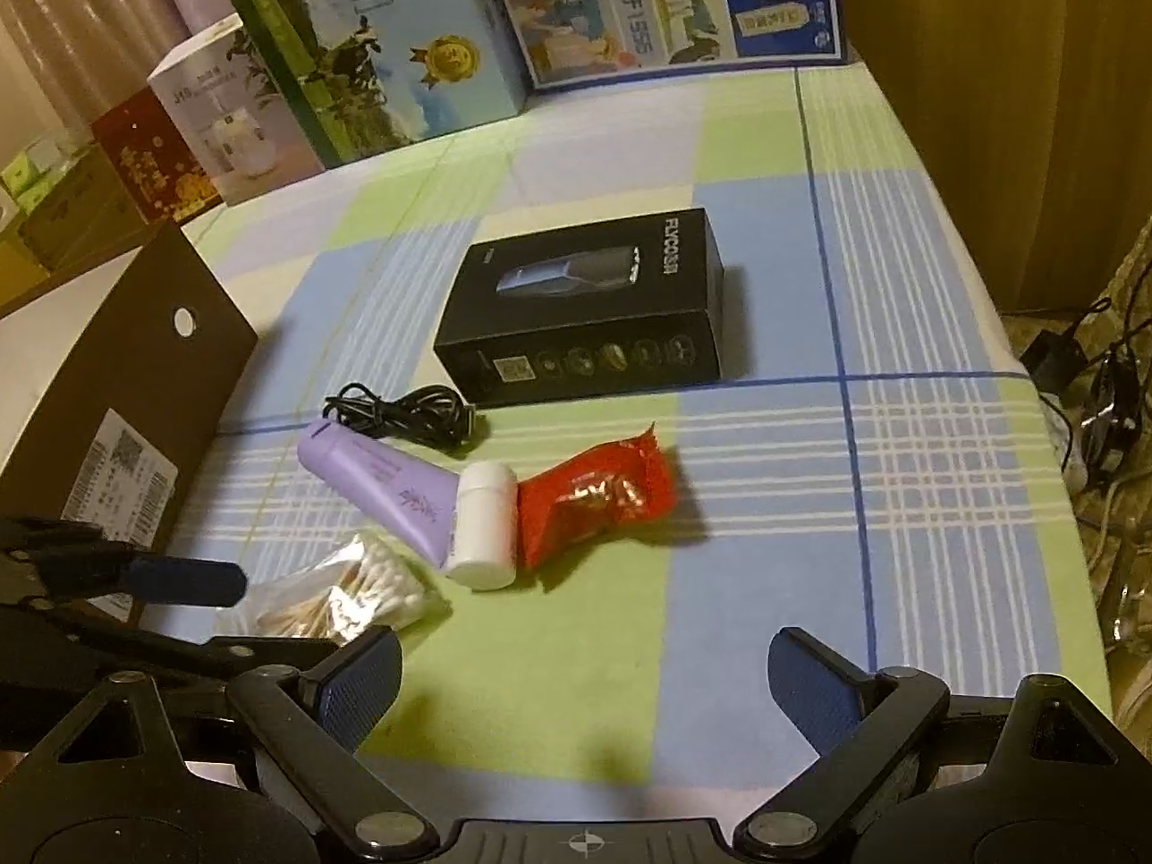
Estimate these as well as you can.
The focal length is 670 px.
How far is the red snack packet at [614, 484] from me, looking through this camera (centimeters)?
About 25.0 cm
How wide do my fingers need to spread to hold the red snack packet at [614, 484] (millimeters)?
About 31 mm
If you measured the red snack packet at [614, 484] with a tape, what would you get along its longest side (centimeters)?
About 6.2 cm
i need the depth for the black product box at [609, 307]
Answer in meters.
About 0.283 m
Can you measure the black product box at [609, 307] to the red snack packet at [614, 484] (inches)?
About 3.2 in
